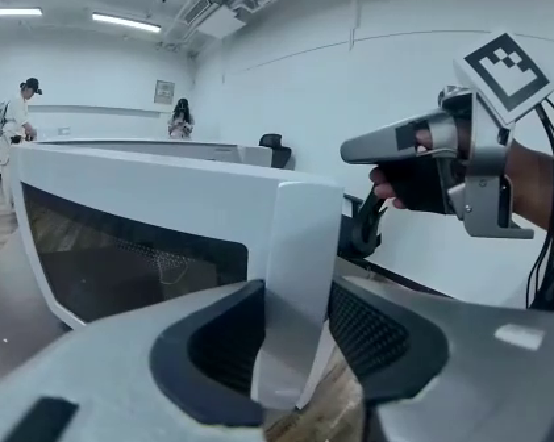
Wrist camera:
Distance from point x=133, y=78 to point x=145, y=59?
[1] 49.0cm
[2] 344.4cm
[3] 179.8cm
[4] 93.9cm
1
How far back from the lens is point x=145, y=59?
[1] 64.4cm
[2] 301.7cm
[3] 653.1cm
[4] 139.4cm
2
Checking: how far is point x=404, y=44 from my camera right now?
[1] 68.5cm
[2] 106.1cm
2
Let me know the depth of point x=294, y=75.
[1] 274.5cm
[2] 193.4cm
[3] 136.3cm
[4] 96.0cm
2
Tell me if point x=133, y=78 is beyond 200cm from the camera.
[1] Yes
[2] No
1
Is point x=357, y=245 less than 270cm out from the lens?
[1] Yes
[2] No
1
